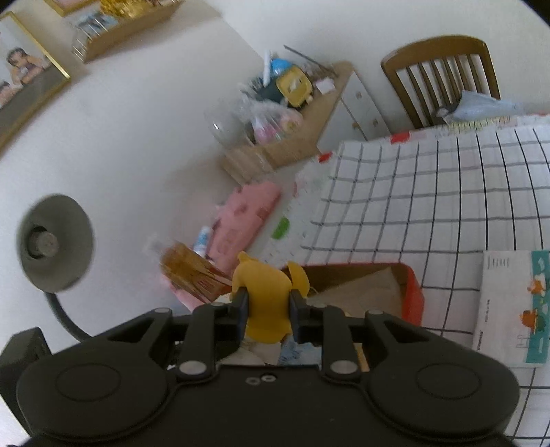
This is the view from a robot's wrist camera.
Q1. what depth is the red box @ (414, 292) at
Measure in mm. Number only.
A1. 211

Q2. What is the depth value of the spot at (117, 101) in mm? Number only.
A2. 599

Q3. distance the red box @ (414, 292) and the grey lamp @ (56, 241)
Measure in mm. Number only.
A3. 475

